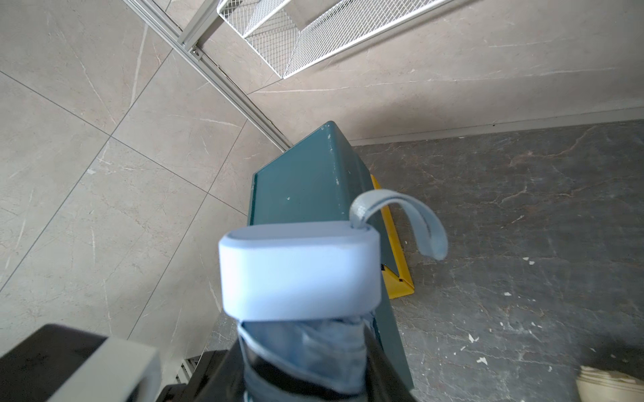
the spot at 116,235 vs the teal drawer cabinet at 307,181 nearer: teal drawer cabinet at 307,181
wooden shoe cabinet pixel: Can't see any wooden shoe cabinet
